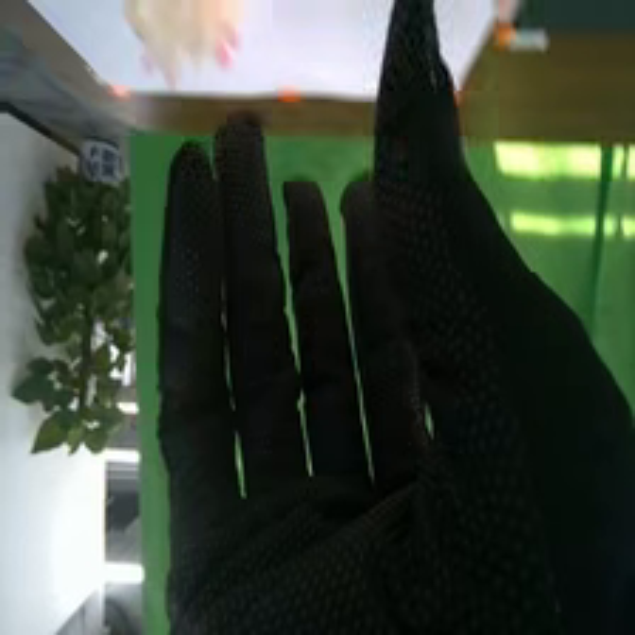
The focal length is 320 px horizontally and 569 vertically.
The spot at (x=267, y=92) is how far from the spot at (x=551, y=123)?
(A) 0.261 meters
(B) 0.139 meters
(A) 0.261 meters
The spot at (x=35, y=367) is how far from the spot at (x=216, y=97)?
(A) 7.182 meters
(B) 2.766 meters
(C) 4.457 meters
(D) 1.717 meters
(B) 2.766 meters
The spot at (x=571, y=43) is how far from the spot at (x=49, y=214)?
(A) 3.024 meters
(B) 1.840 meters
(A) 3.024 meters
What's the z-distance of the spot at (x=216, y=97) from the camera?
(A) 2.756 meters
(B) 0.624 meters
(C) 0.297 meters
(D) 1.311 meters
(C) 0.297 meters
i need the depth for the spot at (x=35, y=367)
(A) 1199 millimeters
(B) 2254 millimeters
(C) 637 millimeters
(B) 2254 millimeters
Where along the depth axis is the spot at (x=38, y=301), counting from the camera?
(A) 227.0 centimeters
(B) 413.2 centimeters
(A) 227.0 centimeters
